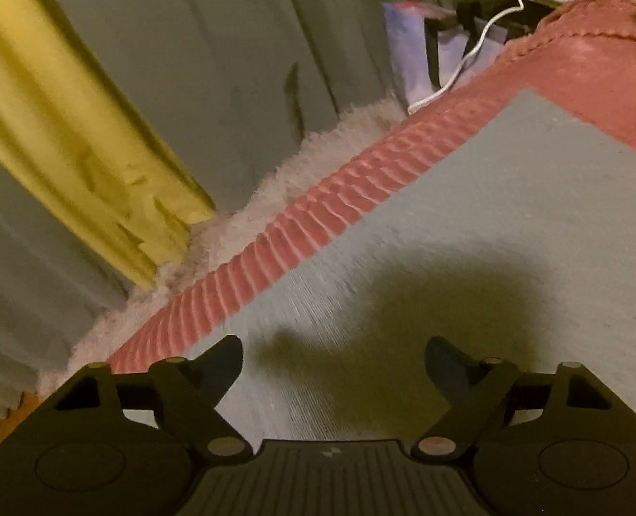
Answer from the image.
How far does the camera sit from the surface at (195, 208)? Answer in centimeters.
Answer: 90.6 cm
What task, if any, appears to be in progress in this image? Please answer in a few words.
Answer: No clear task; gripper empty above fabric.
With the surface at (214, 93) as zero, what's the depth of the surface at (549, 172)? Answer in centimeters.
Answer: -51.5 cm
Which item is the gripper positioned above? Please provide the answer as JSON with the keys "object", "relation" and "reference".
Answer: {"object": "gripper", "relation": "above", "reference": "grey fabric surface with a reddish-pink ruffled border"}
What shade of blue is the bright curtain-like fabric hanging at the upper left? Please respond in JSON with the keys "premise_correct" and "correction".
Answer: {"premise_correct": false, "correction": "The bright fabric hanging at the upper left is yellow, not blue."}
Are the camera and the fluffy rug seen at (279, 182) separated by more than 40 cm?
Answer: Yes
